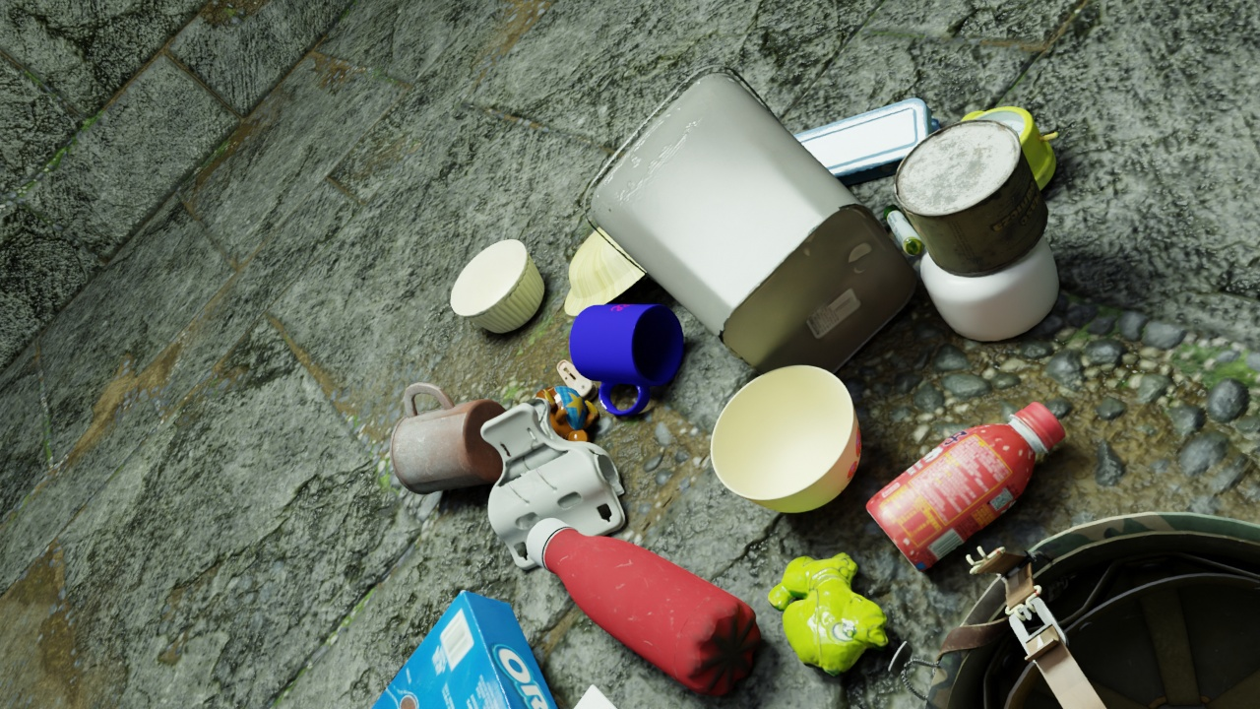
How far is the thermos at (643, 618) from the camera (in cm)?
72.9
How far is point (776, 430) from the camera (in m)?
0.672
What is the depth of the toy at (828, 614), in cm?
64.4
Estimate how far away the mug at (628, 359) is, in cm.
89.8
